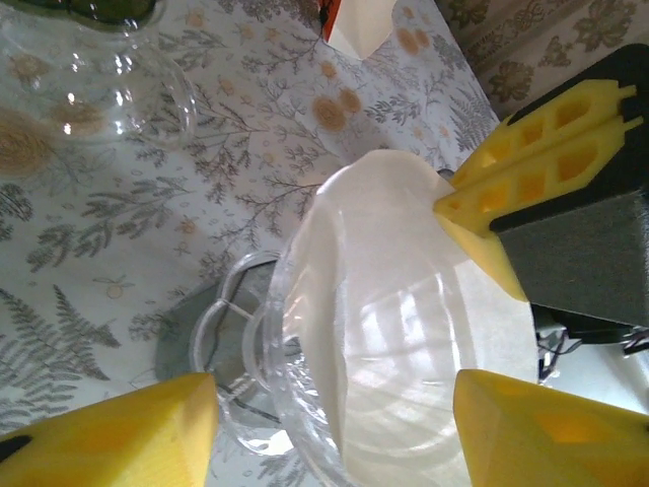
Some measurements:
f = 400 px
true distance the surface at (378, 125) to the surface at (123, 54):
283 mm
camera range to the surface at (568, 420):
70 mm
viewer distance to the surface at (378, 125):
436 mm
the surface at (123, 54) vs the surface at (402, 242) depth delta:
79 mm
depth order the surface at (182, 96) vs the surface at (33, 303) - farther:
The surface at (182, 96)
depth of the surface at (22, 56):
243 mm
